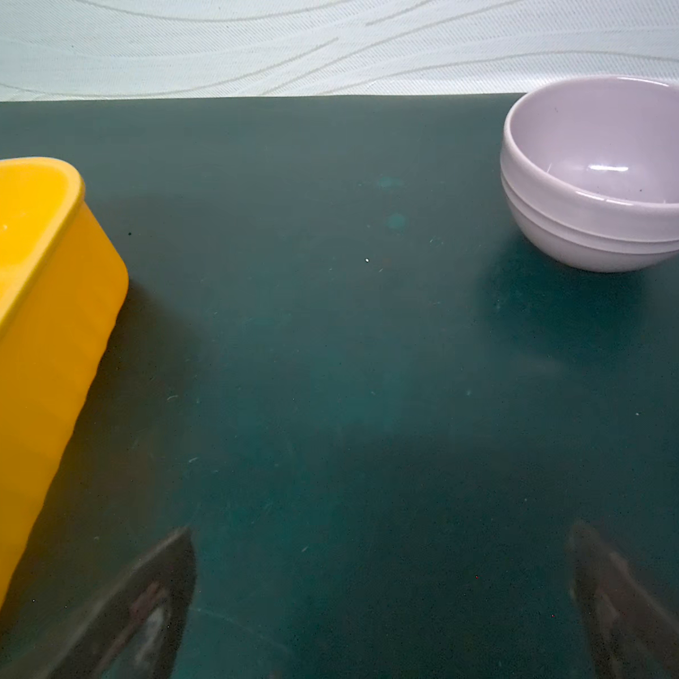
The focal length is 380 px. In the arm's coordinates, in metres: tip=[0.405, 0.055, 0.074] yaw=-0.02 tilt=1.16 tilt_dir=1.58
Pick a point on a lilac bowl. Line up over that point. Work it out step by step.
Lilac bowl: at (633, 171)
Where the gripper would land: (381, 594)
Gap right in the image ≈ 0.161 m
Gap up in the image ≈ 0.204 m
Image right, in the arm's axes = (cos(yaw), sin(yaw)) = (cos(-0.02), sin(-0.02)) = (1.000, -0.020)
Image up, in the arm's axes = (-sin(yaw), cos(yaw)) = (0.020, 1.000)
Move = gap right * image right + gap up * image up = 0.161 * (1.000, -0.020) + 0.204 * (0.020, 1.000) = (0.165, 0.201) m
Goal = tip + move = (0.405, 0.055) + (0.165, 0.201) = (0.570, 0.256) m
Length of the move = sqrt(0.165^2 + 0.201^2) = 0.260 m
Lined up already (within 0.02 m)? 0.260 >= 0.02, so no
